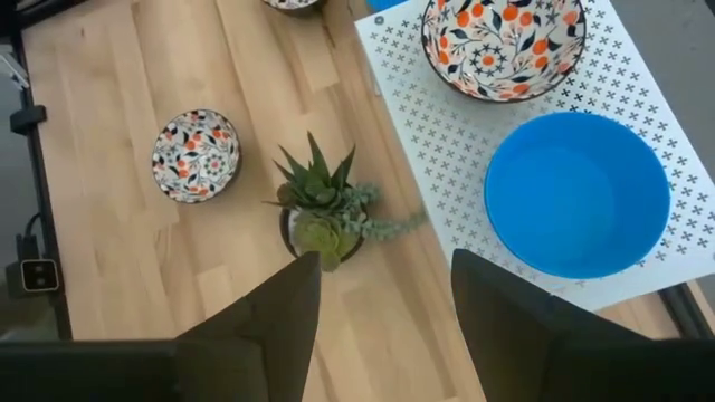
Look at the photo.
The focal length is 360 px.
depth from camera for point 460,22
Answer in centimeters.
~31.8 centimetres
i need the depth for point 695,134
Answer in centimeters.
~121.9 centimetres
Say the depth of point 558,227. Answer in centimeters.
~28.0 centimetres
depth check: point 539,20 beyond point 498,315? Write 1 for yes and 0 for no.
1
